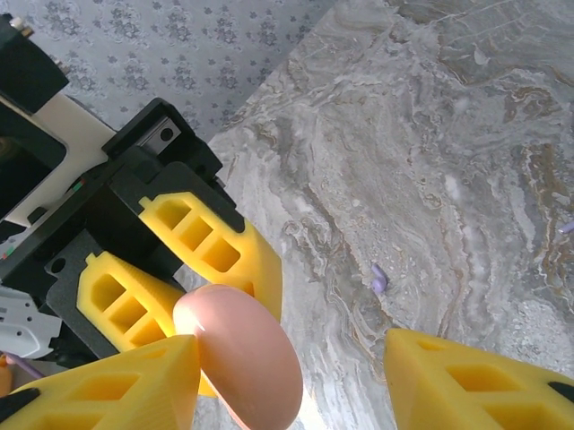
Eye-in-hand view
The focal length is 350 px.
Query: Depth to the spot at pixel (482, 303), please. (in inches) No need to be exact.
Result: 13 in.
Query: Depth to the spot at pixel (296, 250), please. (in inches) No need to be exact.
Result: 18 in.
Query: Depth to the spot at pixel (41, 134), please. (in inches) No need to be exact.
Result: 4 in.
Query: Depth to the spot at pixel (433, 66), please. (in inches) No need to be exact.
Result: 18 in.
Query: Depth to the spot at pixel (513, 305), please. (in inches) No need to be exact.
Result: 12 in.
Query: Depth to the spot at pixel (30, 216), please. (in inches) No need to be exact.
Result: 5 in.
